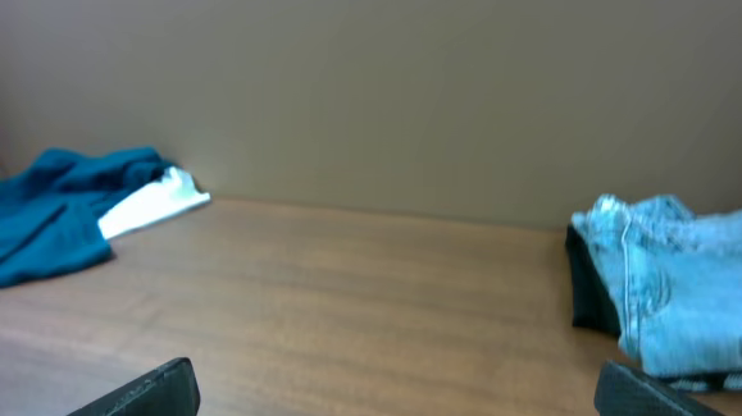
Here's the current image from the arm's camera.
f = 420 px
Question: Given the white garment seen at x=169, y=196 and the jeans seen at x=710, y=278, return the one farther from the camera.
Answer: The white garment is further away.

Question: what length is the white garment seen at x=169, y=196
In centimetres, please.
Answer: 15.5 centimetres, roughly.

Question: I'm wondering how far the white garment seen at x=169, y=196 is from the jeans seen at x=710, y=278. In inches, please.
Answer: It comes to 28.6 inches.

